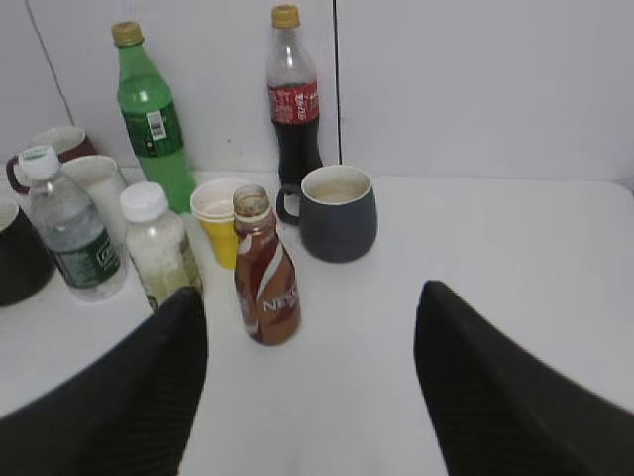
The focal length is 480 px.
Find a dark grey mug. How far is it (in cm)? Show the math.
Pixel: (338, 220)
Endpoints: (311, 171), (355, 259)
Span in pixels = sqrt((355 - 311)^2 + (259 - 171)^2) = 98 px
True span ≈ 11.0 cm
Depth = focal length * true span / span in pixels = 480 * 11.0 / 98 = 53.9 cm
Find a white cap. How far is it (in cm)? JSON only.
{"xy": [144, 200], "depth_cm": 42.6}
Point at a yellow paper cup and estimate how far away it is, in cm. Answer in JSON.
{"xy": [212, 198], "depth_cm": 53.7}
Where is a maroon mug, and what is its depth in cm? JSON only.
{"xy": [69, 141], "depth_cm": 66.0}
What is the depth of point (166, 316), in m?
0.10
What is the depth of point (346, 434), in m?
0.39
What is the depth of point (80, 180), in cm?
58.2
